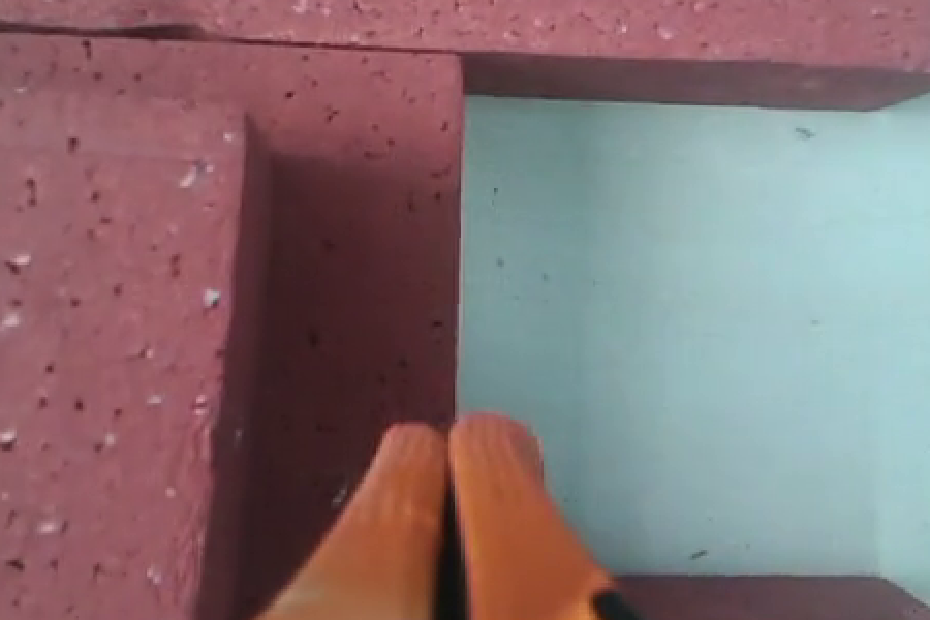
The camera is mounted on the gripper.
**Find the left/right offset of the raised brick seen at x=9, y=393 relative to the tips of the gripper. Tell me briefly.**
2.5 in to the left, approximately.

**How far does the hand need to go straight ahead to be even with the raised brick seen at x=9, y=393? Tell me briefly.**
That'd be 1.1 in.

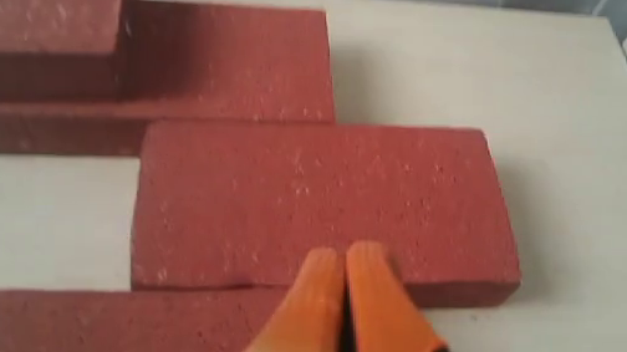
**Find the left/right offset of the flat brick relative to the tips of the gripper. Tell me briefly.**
0.8 in to the left, approximately.

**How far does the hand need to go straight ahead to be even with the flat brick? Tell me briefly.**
That'd be 9.7 in.

